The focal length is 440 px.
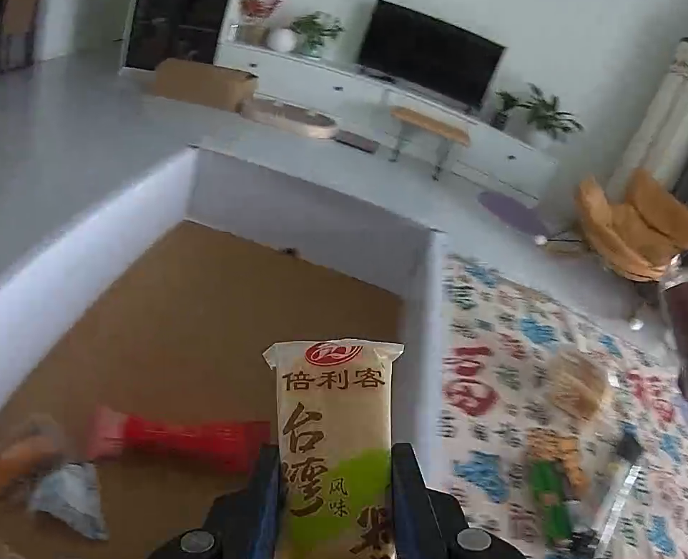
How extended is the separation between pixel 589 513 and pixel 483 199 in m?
2.401

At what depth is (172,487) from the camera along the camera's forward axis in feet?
0.876

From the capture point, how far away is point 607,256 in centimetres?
179.6

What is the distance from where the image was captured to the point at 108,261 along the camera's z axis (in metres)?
0.381

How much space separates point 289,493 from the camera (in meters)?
0.101

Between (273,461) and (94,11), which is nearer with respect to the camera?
(273,461)

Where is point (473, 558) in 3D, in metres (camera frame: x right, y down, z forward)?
(0.024, 0.050, 0.066)

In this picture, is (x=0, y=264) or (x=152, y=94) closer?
(x=0, y=264)

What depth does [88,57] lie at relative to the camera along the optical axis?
2.997 m

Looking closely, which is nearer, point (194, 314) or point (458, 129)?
point (194, 314)

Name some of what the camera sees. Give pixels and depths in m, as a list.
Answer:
- orange snack (13, 469): 0.225 m
- TV (432, 51): 2.550 m
- red packet (178, 437): 0.296 m
- yellow cracker pack (578, 383): 0.449 m
- green-and-orange pack (553, 476): 0.384 m
- beige rice-cracker packet (335, 426): 0.111 m

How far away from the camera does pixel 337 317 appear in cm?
46.9

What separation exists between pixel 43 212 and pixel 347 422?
1.742 meters

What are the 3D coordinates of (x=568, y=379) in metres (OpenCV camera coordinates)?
(0.260, 0.108, 0.452)

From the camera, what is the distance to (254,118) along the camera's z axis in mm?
2556

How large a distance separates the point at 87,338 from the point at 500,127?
2885mm

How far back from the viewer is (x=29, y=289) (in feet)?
0.901

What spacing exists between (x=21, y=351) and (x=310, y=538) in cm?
31.0
